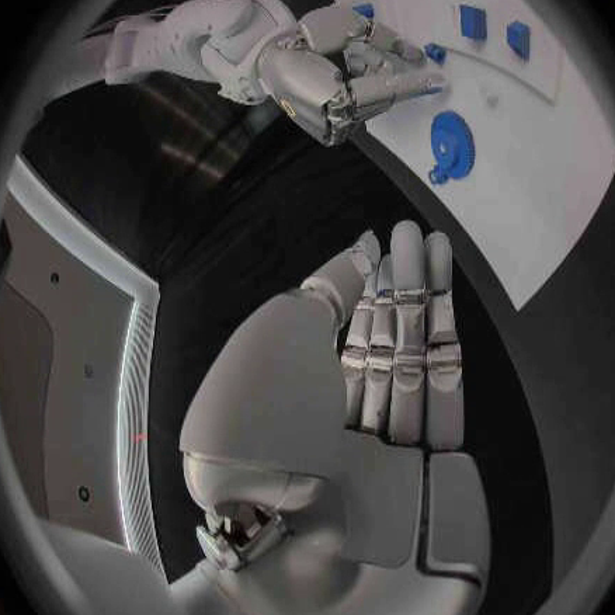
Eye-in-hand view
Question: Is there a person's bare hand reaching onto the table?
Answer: No, only robot hands.

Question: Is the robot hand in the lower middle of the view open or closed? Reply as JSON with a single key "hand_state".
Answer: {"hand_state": "open"}

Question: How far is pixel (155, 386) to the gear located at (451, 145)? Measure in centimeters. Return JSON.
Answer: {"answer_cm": 168.7}

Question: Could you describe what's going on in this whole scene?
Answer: A fisheye view shows two grey robotic hands with jointed fingers, one in the lower middle and the other reaching over a white table at the top. Several blue objects, including block-like pieces and a round toothed one, rest on the table. The floor is dark, and a bright white strip with curved lines runs along the left side.

